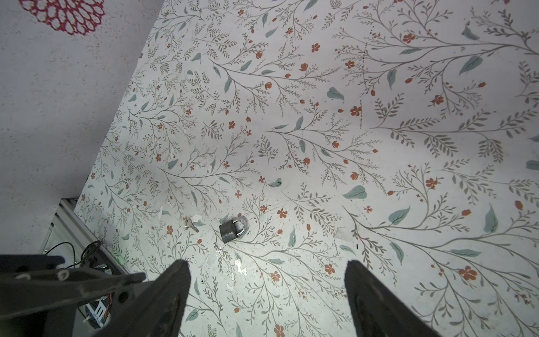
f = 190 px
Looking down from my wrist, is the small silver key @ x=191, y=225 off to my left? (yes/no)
Yes.
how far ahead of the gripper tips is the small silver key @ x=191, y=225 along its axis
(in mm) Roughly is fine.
Looks like 234 mm.
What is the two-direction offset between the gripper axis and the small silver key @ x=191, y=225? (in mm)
Move the gripper 154 mm to the left and 192 mm down.
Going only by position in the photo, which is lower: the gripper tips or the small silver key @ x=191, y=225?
In the photo, the gripper tips appear lower than the small silver key @ x=191, y=225.
